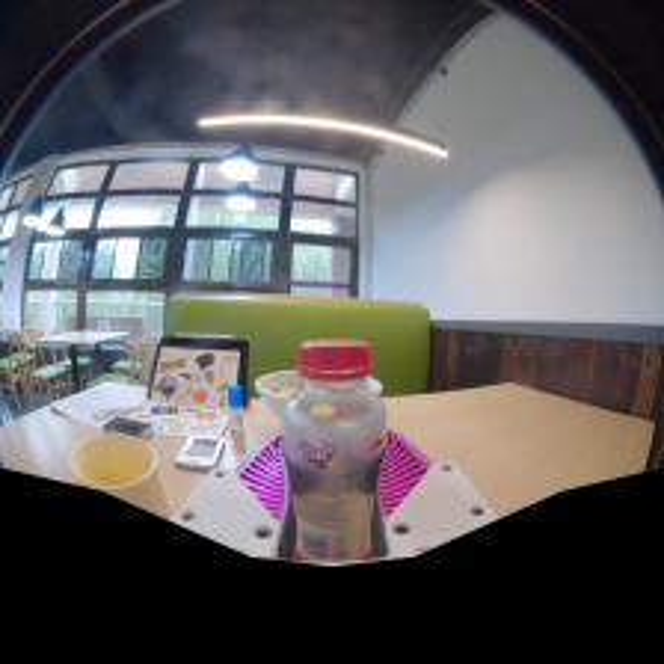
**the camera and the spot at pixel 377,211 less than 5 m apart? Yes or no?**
Yes

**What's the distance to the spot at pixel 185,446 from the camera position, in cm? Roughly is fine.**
33 cm

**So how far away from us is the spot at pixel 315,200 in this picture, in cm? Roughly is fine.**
322 cm

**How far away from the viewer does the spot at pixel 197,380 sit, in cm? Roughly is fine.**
57 cm

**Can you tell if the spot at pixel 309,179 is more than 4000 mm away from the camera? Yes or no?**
No

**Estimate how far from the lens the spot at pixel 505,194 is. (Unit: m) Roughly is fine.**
1.02 m

